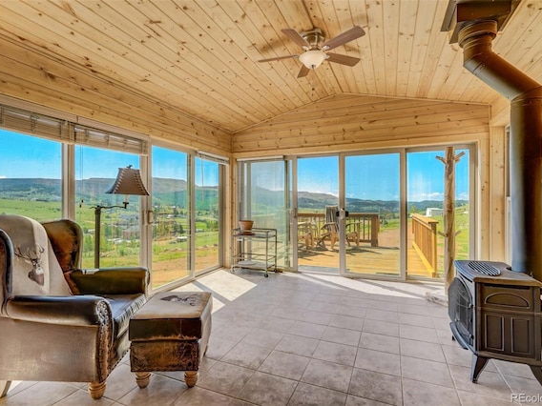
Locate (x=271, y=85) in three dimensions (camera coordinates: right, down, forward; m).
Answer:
(0.00, -1.58, 3.83)

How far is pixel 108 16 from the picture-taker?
85.1 inches

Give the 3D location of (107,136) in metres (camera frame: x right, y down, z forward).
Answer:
(-1.76, -0.71, 3.03)

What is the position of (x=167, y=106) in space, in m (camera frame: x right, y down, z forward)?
(-1.40, -1.31, 3.82)

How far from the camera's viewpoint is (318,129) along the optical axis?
4.68m

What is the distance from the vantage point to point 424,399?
1755 mm

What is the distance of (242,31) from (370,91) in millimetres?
2328

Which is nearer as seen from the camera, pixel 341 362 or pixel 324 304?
pixel 341 362

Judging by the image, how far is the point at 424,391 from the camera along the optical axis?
184 cm

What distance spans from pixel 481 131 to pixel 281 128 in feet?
9.41

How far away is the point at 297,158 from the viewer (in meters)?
4.94

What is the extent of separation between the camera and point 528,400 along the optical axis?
5.77ft

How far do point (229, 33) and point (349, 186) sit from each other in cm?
290

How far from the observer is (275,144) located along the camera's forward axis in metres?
4.99

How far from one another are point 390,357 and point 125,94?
3.70m

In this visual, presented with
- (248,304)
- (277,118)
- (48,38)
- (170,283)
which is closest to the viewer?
(48,38)

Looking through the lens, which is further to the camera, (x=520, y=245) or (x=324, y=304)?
(x=324, y=304)

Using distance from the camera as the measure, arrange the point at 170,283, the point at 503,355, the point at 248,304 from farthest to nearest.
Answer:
1. the point at 170,283
2. the point at 248,304
3. the point at 503,355

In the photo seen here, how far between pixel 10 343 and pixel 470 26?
369cm

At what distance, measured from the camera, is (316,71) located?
12.1ft

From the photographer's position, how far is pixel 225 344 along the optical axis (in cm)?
240

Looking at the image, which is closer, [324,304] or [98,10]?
[98,10]

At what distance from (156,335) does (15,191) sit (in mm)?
1821
